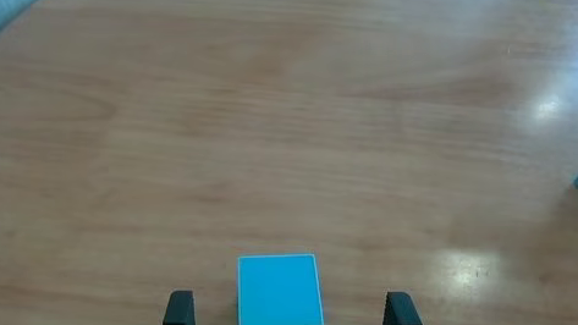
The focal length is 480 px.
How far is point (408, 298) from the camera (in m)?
0.170
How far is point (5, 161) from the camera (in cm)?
26.3
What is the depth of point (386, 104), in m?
0.292
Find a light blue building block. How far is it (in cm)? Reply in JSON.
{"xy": [280, 298], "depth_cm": 17.6}
